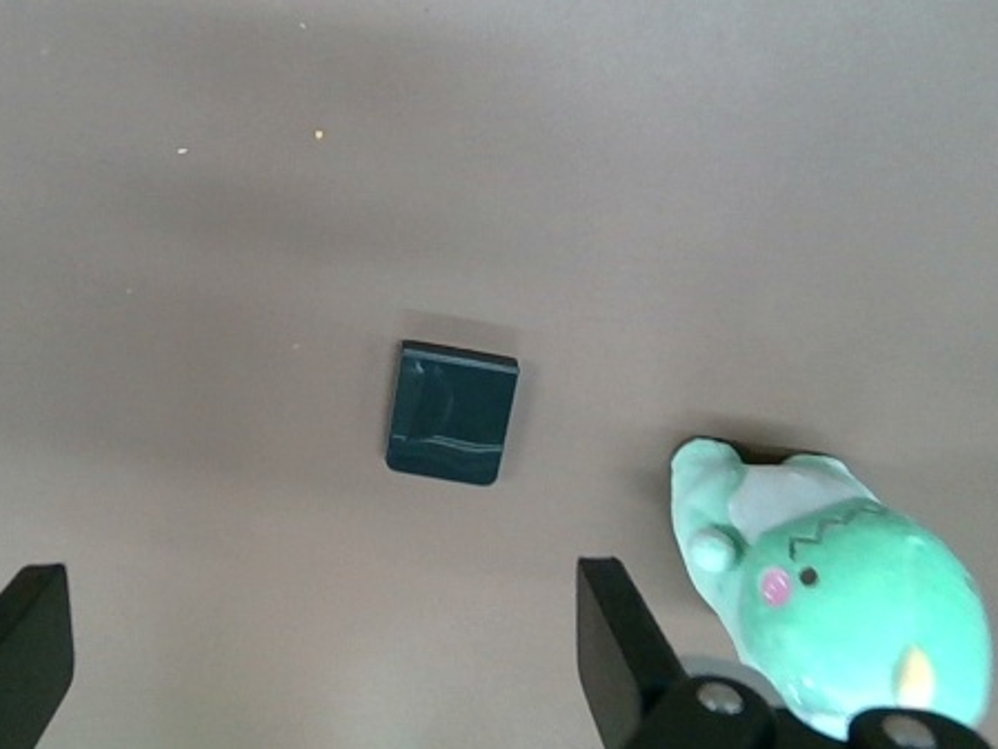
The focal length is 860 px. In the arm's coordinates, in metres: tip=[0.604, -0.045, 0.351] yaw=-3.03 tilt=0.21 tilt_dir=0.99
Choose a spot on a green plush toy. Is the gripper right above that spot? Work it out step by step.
Green plush toy: at (834, 585)
Where the gripper would land: (438, 200)
Error right in the picture ≈ 0.183 m
Error up in the picture ≈ -0.136 m
Picture right, in the arm's axes = (cos(yaw), sin(yaw)) = (cos(-3.03), sin(-3.03)) = (-0.994, -0.111)
Picture up, in the arm's axes = (-sin(yaw), cos(yaw)) = (0.111, -0.994)
Move = error right × picture right + error up × picture up = 0.183 × (-0.994, -0.111) + (-0.136) × (0.111, -0.994) = (-0.197, 0.115) m
New position = tip + move = (0.604, -0.045) + (-0.197, 0.115) = (0.407, 0.070) m
Distance to move = √((-0.197)² + 0.115²) = 0.228 m
Lined up (within 0.02 m)? 0.228 ≥ 0.02, so no
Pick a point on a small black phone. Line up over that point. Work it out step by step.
Small black phone: at (454, 410)
Where the gripper would land: (438, 200)
Error right in the picture ≈ 0.012 m
Error up in the picture ≈ -0.129 m
Picture right, in the arm's axes = (cos(yaw), sin(yaw)) = (cos(-3.03), sin(-3.03)) = (-0.994, -0.111)
Picture up, in the arm's axes = (-sin(yaw), cos(yaw)) = (0.111, -0.994)
Move = error right × picture right + error up × picture up = 0.012 × (-0.994, -0.111) + (-0.129) × (0.111, -0.994) = (-0.026, 0.127) m
New position = tip + move = (0.604, -0.045) + (-0.026, 0.127) = (0.578, 0.082) m
Distance to move = √((-0.026)² + 0.127²) = 0.130 m
Lined up before moving (within 0.02 m)? 0.130 ≥ 0.02, so no
